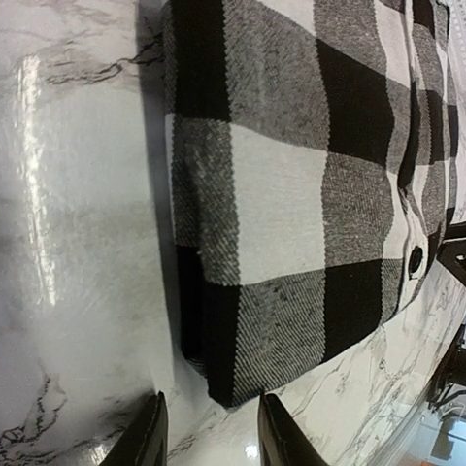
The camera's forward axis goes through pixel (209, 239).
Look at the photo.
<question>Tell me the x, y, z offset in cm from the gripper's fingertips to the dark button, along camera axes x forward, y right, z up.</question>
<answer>(4.5, 9.9, 4.4)</answer>
